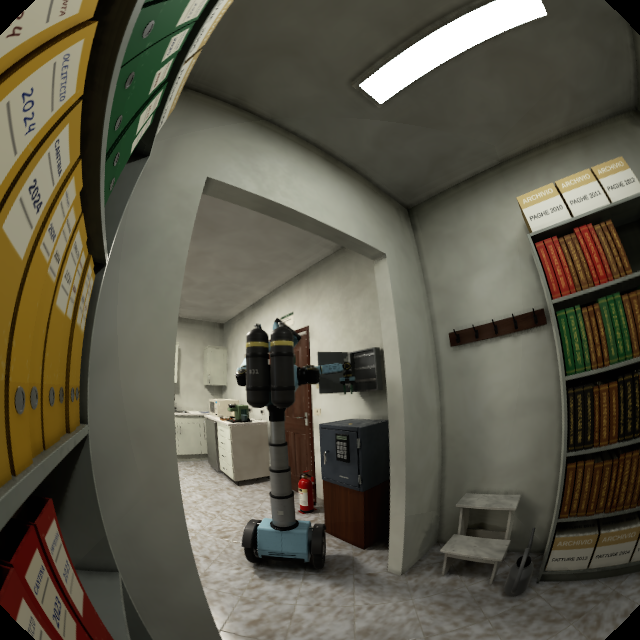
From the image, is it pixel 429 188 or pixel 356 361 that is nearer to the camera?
pixel 429 188

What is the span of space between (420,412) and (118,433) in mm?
1520

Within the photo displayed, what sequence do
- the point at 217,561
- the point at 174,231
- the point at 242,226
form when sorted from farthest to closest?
the point at 242,226 → the point at 217,561 → the point at 174,231

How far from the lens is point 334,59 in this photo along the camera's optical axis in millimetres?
816

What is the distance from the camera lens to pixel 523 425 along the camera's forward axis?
3.740 ft

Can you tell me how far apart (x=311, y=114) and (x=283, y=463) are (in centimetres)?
213.1

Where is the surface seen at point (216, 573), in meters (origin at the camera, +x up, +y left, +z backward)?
(-1.705, 0.696, -1.030)

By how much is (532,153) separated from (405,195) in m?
1.149

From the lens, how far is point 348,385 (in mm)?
2201

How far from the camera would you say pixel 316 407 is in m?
2.657

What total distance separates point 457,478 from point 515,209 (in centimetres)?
191.7

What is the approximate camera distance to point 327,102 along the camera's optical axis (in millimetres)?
1089

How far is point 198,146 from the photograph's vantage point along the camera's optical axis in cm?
86.4

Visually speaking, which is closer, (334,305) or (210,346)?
(334,305)

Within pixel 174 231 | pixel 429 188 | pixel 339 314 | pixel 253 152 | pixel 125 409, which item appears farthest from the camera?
pixel 339 314

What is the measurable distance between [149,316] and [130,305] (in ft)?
0.228

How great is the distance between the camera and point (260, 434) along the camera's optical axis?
3.277 metres

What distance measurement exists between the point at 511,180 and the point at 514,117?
48.9cm

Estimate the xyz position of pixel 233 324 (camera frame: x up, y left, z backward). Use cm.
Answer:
(-8.9, 170.8, -490.4)

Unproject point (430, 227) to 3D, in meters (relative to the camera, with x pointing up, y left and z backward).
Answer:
(0.752, -0.899, -1.876)

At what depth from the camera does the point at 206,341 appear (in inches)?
198.92

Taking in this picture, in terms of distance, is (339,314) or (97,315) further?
(339,314)

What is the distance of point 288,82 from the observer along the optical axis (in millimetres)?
946
